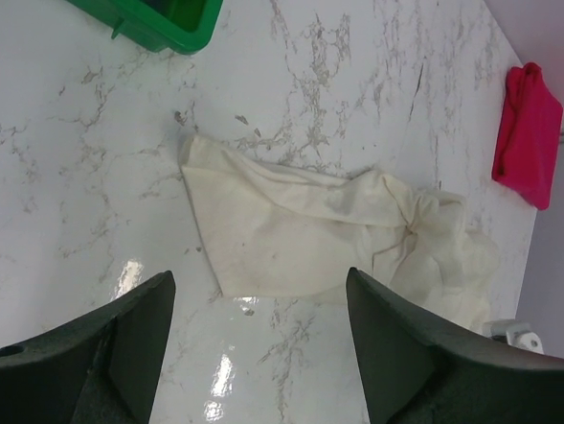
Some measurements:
The approach-axis offset between the TCP and the crate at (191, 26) is 18.9 centimetres.
To be in line with the crate, the fingertips should slide 4.7 centimetres left.
Measured along the approach axis, the fingertips are short of the cream cloth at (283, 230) by 16.3 centimetres.
The cream cloth is positioned to the gripper's right.
